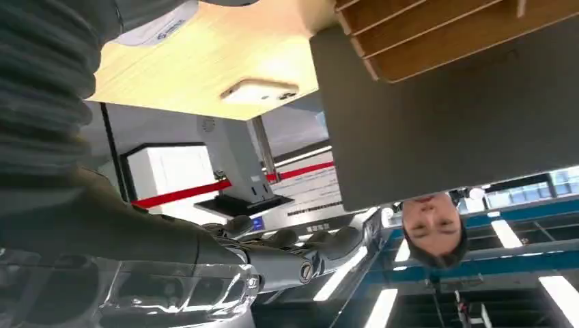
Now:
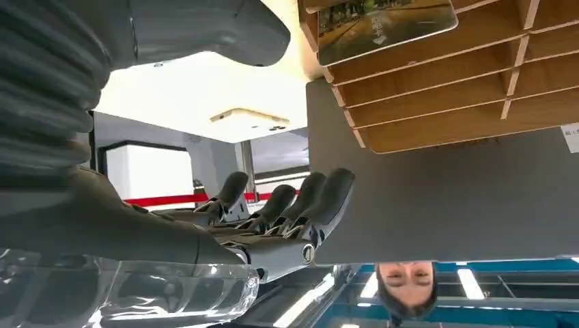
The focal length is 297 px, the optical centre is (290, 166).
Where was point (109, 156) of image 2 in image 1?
[131, 162]
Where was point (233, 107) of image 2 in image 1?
[241, 79]
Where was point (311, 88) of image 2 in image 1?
[314, 42]
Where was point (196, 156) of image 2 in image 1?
[212, 146]
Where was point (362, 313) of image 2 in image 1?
[399, 276]
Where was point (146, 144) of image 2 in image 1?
[164, 144]
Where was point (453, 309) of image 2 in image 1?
[490, 260]
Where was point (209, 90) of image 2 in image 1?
[214, 62]
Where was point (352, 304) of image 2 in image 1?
[388, 269]
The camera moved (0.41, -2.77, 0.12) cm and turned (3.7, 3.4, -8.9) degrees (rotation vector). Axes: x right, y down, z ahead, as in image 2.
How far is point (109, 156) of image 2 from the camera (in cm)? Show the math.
Same point in image 1: (131, 162)
Lens distortion: small
With the camera's turn undone = (131, 162) rotated by (-3.7, -3.4, 8.9) degrees = (109, 155)
Shift in y = 155 - 156 = -1 px, too small to triangulate
Estimated depth ≈ 310.5 cm
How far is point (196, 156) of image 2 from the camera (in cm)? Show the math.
Same point in image 1: (212, 146)
Lens distortion: small
With the camera's turn undone = (212, 146) rotated by (-3.7, -3.4, 8.9) degrees = (196, 152)
Shift in y = 152 - 156 = -4 px, too small to triangulate
Estimated depth ≈ 152.1 cm
